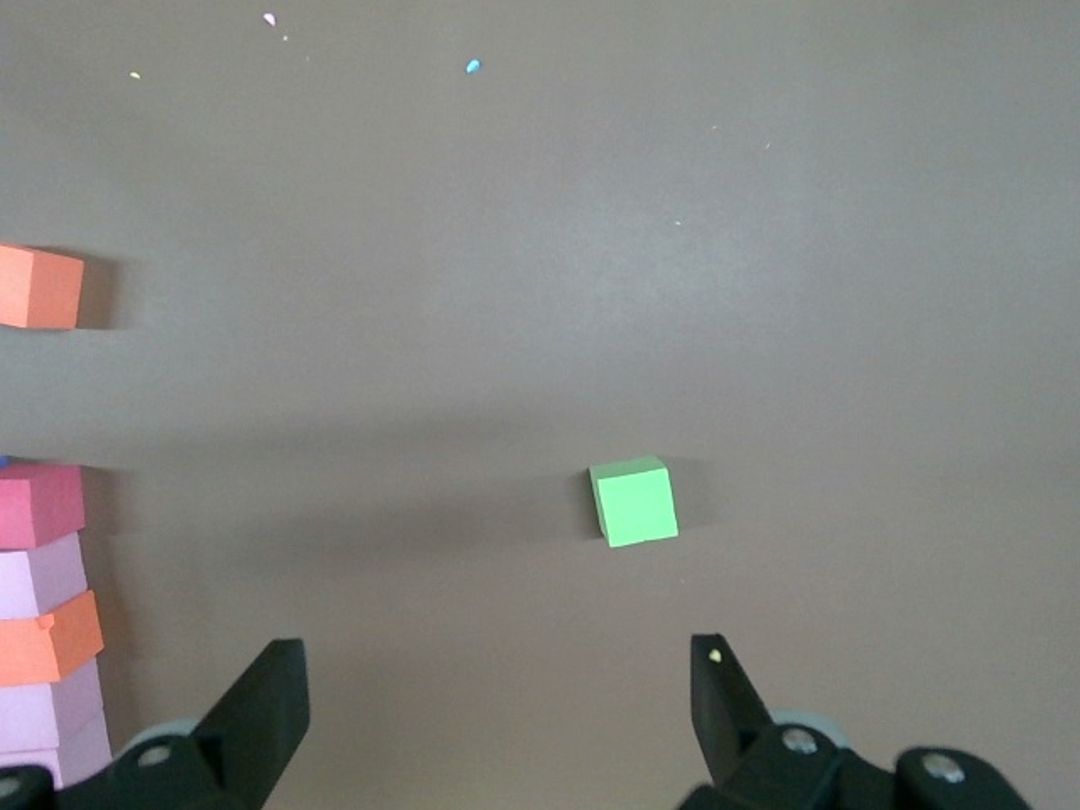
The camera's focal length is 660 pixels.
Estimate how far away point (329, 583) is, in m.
0.611
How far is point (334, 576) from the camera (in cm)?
61.1
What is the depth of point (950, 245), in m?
0.581
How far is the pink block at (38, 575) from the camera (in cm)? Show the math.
Actual span ≈ 5.7 cm
Edges: (32, 548), (47, 611)
Apparent span = √((47 − 32)² + (611 − 548)²) = 65 px
Distance = focal length × actual span / apparent span = 660 × 5.7 / 65 = 57.9 cm
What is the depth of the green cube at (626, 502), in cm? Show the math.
Actual span ≈ 6.3 cm
Edges: (597, 508), (672, 494)
Apparent span = √((672 − 597)² + (508 − 494)²) = 76 px
Distance = focal length × actual span / apparent span = 660 × 6.3 / 76 = 54.7 cm
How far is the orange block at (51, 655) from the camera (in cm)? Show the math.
Actual span ≈ 5.6 cm
Edges: (39, 618), (60, 679)
Apparent span = √((60 − 39)² + (679 − 618)²) = 65 px
Distance = focal length × actual span / apparent span = 660 × 5.6 / 65 = 56.9 cm
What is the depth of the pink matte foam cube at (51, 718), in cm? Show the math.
Actual span ≈ 6.0 cm
Edges: (40, 683), (60, 746)
Apparent span = √((60 − 40)² + (746 − 683)²) = 66 px
Distance = focal length × actual span / apparent span = 660 × 6.0 / 66 = 60.0 cm
